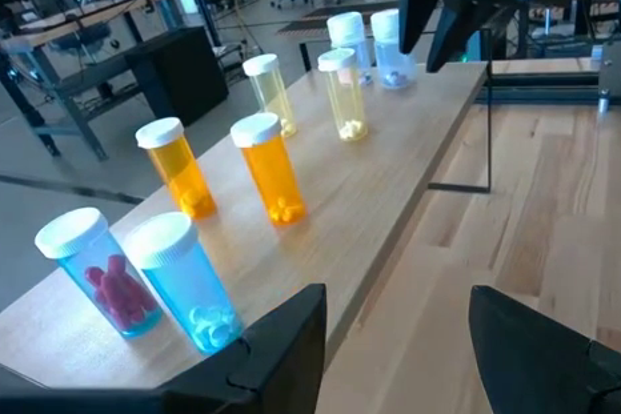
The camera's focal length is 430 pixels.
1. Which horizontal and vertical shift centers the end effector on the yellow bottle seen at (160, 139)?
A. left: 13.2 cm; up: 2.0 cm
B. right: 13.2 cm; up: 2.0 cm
A.
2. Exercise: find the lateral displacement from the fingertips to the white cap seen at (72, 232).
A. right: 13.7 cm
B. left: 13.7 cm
B.
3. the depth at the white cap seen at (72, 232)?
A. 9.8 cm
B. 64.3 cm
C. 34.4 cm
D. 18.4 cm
D.
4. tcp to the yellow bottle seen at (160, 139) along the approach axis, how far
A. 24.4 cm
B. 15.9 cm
B.
